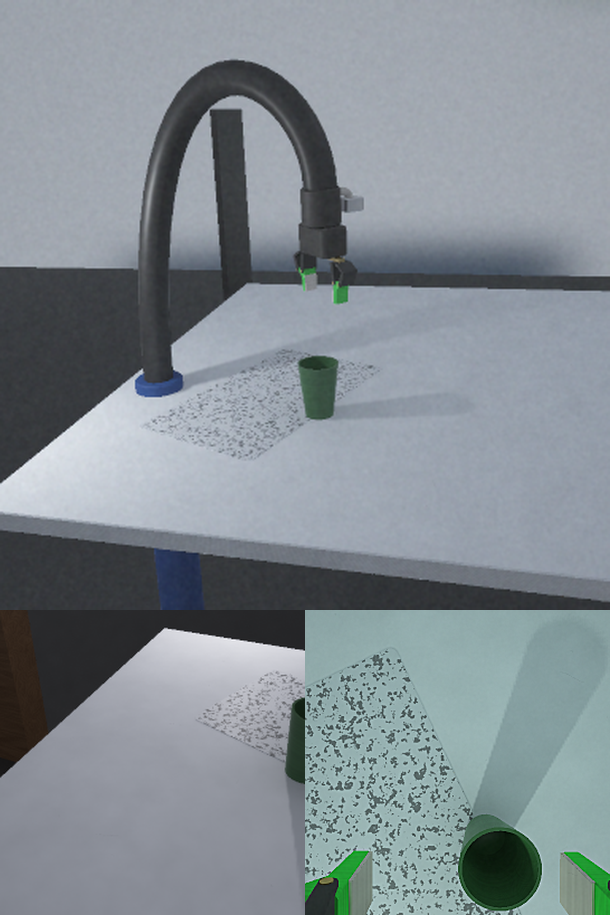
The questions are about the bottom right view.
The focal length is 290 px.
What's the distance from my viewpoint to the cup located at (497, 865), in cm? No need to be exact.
31 cm

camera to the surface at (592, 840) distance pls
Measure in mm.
339 mm

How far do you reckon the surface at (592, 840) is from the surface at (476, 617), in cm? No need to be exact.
29 cm

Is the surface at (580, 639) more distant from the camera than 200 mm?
Yes

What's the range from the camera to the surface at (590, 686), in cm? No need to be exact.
33 cm

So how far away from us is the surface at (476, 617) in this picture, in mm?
323 mm

